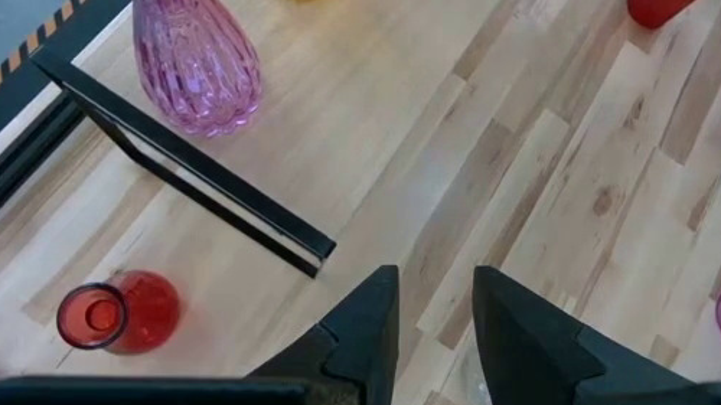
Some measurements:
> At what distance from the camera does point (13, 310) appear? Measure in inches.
Depth: 16.1 inches.
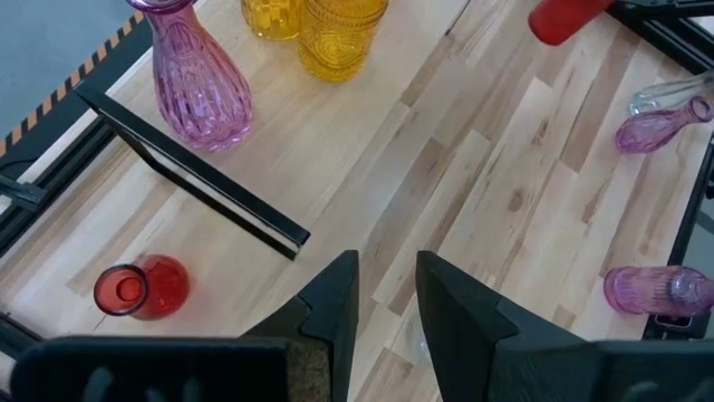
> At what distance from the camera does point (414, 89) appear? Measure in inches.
Depth: 20.4 inches.
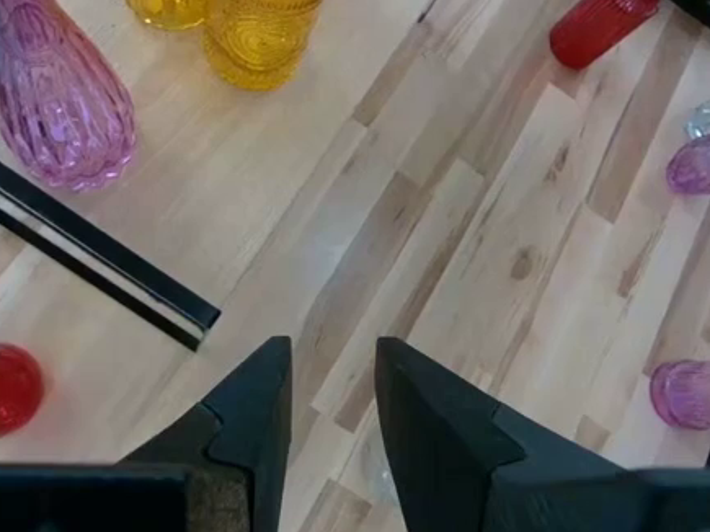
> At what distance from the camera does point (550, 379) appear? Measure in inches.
Depth: 20.3 inches.
